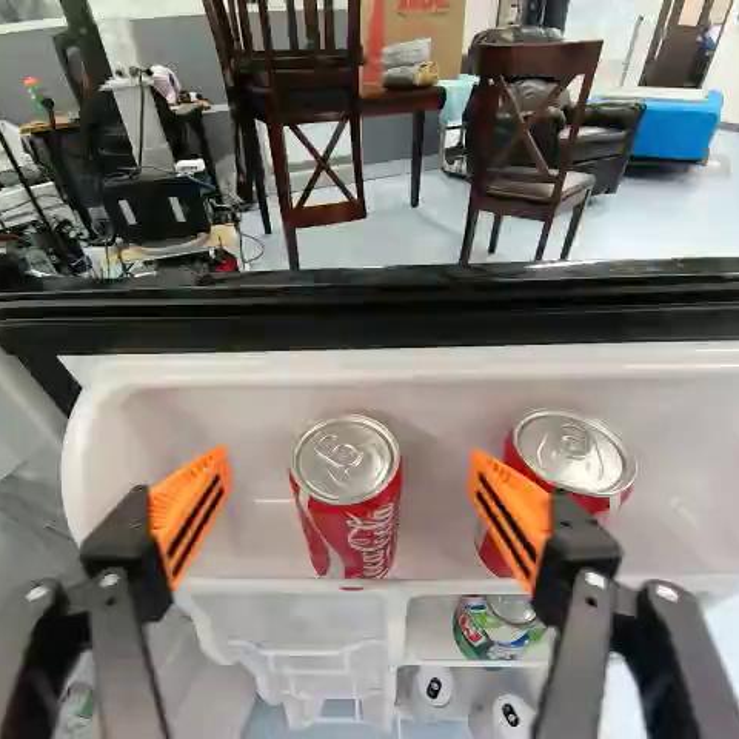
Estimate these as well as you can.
What is the longest dimension of the red can at pixel 347,458?
3.6 inches
what is distance of the cardboard box at pixel 391,22 to the camera
68.9 inches
Which one is less deep in the scene, the red can at pixel 347,458 or the green-sided can at pixel 498,627?
the red can
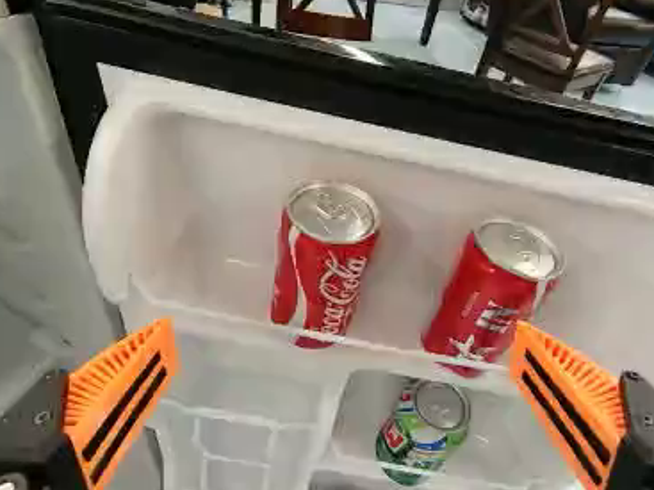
what is distance of the red can at pixel 328,223 to the camera
9.3 inches
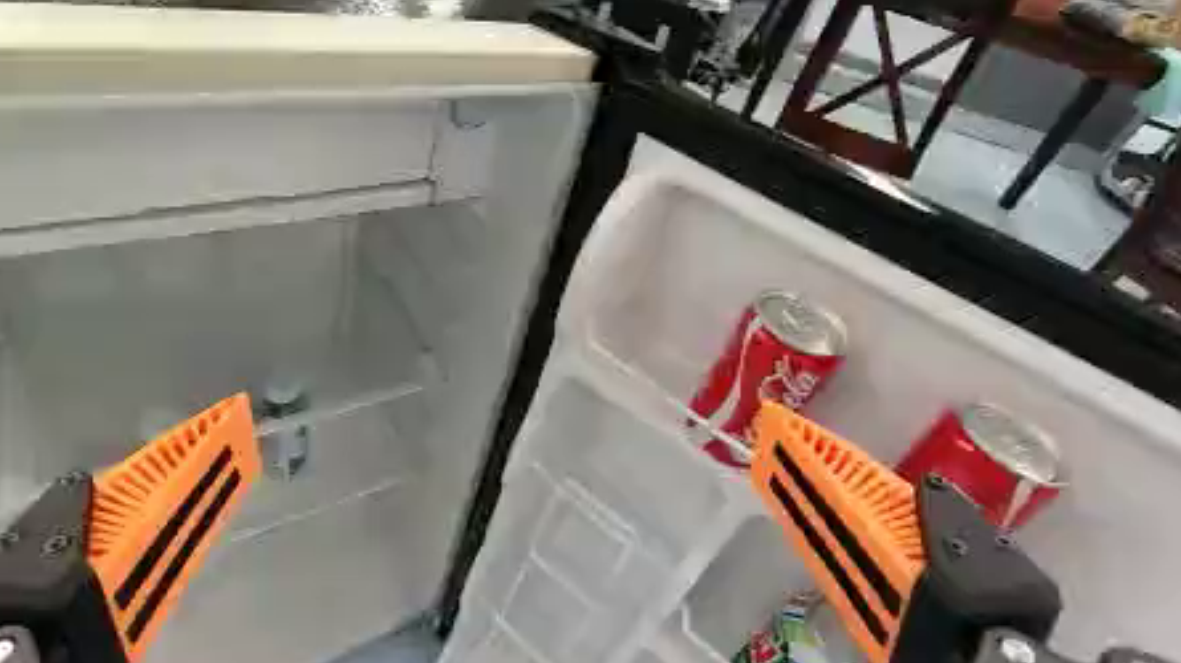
what is distance of the red can at pixel 784,348 to the camera
13.4 inches
